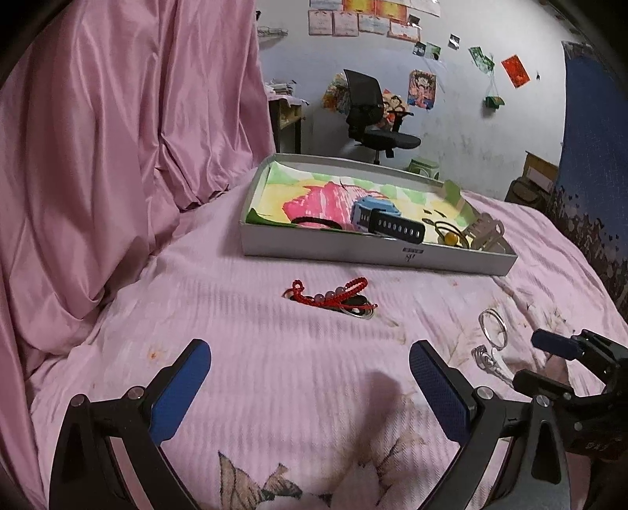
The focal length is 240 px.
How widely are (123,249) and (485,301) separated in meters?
0.460

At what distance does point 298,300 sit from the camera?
17.8cm

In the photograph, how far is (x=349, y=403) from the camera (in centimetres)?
10.9

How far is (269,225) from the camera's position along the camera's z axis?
20.2 cm

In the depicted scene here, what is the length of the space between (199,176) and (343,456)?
738 millimetres

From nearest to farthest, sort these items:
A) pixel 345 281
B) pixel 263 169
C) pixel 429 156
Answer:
1. pixel 345 281
2. pixel 263 169
3. pixel 429 156

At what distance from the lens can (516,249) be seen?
31.3 cm

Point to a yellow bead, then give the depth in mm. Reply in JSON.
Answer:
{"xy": [451, 238], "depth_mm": 257}

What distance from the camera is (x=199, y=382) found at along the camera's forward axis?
0.092 metres

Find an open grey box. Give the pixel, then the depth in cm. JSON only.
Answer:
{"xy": [376, 255], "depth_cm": 22.5}

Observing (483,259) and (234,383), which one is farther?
(483,259)

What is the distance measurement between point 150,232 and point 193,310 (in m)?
0.288

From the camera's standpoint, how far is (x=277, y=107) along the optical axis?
2.635 ft

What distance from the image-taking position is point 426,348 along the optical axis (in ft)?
0.320

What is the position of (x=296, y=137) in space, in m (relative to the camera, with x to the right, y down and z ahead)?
(-0.122, -1.174, 1.842)

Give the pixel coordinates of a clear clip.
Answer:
[489, 232]

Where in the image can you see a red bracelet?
(334, 295)

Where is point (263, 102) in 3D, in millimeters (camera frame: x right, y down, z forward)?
(-180, -666, 754)

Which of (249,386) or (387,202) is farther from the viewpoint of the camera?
(387,202)

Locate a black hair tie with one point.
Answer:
(318,221)

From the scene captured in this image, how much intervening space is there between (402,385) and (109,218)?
36.8 centimetres

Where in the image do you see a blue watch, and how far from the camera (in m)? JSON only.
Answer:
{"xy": [376, 219], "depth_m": 0.204}

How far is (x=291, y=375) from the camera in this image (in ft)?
0.401
